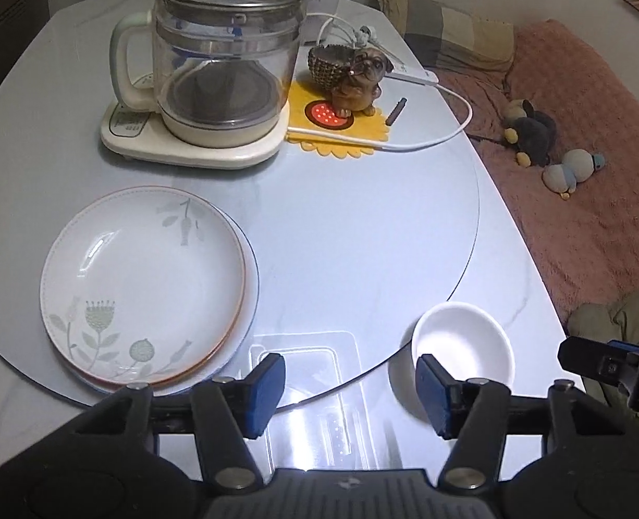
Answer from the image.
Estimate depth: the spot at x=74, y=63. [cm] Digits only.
53.6
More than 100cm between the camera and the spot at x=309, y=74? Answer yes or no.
No
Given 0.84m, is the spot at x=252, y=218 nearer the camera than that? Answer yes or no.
Yes
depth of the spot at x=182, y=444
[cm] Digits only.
30.1
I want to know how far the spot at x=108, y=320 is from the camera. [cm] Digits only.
30.1
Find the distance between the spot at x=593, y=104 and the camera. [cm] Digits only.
126.2
